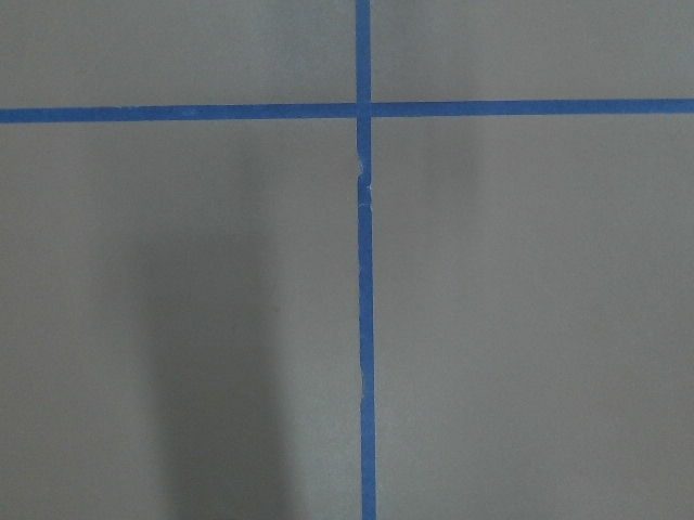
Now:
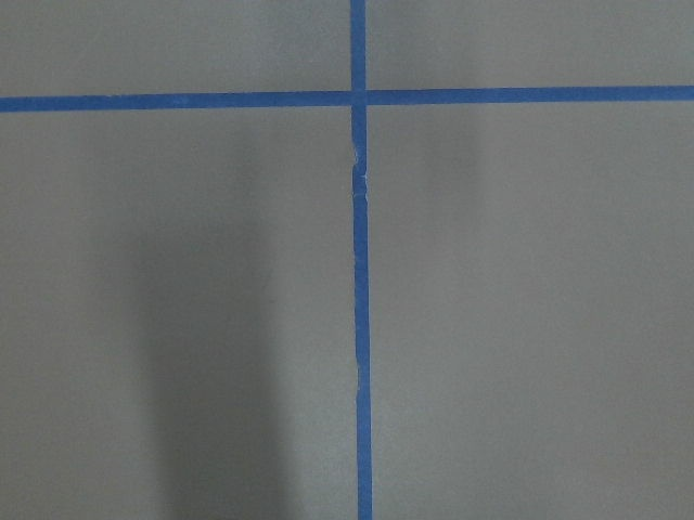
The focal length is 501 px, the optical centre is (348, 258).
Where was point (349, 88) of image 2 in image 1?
[355, 100]
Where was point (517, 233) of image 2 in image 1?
[520, 243]
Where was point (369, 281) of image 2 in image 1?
[373, 290]
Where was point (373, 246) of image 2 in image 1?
[377, 255]
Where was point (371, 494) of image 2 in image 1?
[375, 501]
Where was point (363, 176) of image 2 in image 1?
[368, 186]
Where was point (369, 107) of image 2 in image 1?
[374, 119]
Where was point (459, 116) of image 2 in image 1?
[462, 128]
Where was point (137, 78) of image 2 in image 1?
[146, 90]
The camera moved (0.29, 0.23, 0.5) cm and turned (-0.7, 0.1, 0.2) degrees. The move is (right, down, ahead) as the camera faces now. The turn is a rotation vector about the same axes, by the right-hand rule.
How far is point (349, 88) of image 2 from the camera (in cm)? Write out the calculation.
In image 1: (355, 100)
Lens distortion: small
Corrected for the turn = (355, 100) rotated by (0.7, -0.1, -0.2) degrees = (354, 93)
Parallax in x = 354 - 349 = 5 px, too small to triangulate
Estimated depth: about 34.1 cm
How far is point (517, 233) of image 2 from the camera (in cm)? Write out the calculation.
In image 1: (520, 243)
Lens distortion: small
Corrected for the turn = (520, 243) rotated by (0.7, -0.1, -0.2) degrees = (519, 236)
Parallax in y = 236 - 233 = 3 px, too small to triangulate
Estimated depth: about 34.8 cm
